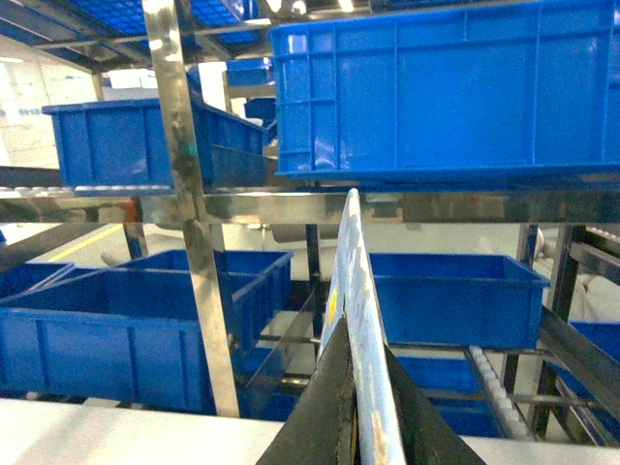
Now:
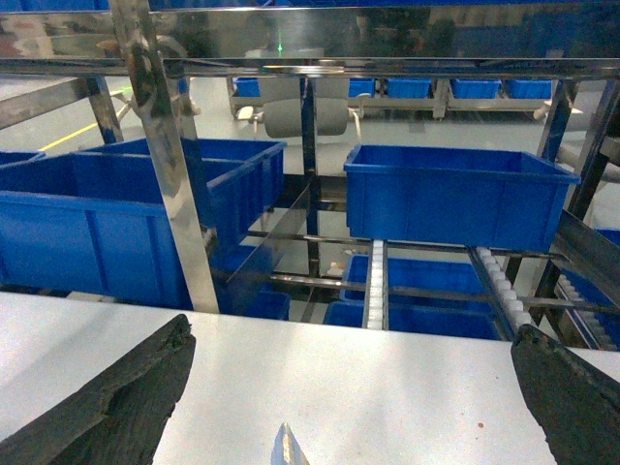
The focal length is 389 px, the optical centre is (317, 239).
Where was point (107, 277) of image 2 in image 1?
[138, 385]
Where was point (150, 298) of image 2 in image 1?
[175, 404]
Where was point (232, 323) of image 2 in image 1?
[250, 426]
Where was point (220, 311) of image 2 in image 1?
[240, 415]
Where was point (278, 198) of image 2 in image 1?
[286, 302]
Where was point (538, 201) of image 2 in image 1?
[518, 303]
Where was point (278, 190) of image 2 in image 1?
[286, 295]
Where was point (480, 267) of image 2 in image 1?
[474, 366]
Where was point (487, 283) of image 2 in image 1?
[480, 382]
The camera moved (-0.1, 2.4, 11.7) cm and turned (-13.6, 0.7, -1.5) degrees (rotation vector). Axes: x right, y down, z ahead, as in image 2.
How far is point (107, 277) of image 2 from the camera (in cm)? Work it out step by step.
Match in image 1: (138, 385)
Lens distortion: small
With the camera's turn undone = (138, 385) rotated by (13.6, -0.7, 1.5) degrees = (140, 283)
Shift in x = 140 - 107 = 33 px
Pixels from centre = 140 - 317 = -177 px
Depth = (focal length * move right - pixels from centre * move ahead) / shift = (389 * (-0.1) - (-177) * 11.7) / 33 = (-38.9 - (-2070.9)) / 33 = 2032 / 33 = 61.6 cm
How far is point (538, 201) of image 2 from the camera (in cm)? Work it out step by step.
Match in image 1: (518, 303)
Lens distortion: small
With the camera's turn undone = (518, 303) rotated by (13.6, -0.7, 1.5) degrees = (509, 215)
Shift in x = 509 - 538 = -29 px
Pixels from centre = 509 - 317 = 192 px
Depth = (focal length * move right - pixels from centre * move ahead) / shift = (389 * (-0.1) - 192 * 11.7) / (-29) = (-38.9 - 2246.4) / (-29) = -2285.3 / (-29) = 78.8 cm
